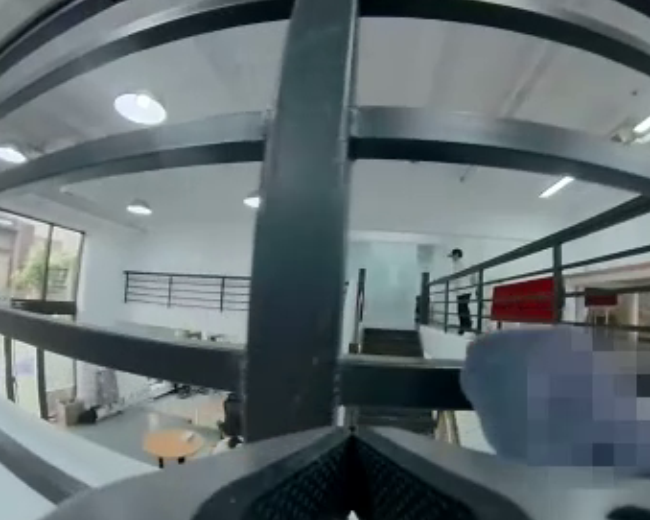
Operator: Judging from the image, how far is the point at column 273, row 60 from the point at column 244, row 317? Report lengths in centimetres. Tell me briefly.
Robot: Roughly 521 cm in a straight line.
Operator: I need the actual distance from the point at column 420, row 25 to the point at column 238, row 37, not the on-screen one. Report lengths in centimetres. Answer in a sentence.
Robot: I get 222 cm.
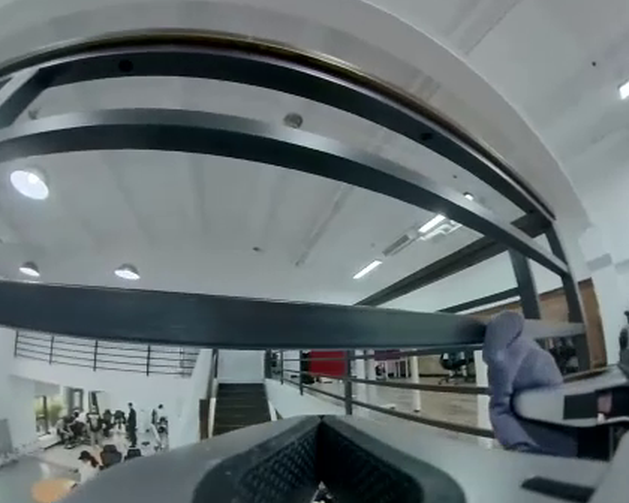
Operator: Judging from the image, how far is the point at column 451, row 288 from the point at column 476, row 274? Report lengths in centimetres. Tell me briefly.
Robot: Roughly 73 cm in a straight line.
Operator: I need the actual distance from the point at column 160, row 216 to the point at column 402, row 238, not the on-screen one. Report lengths in centimetres. Answer in a sentence.
Robot: I get 531 cm.
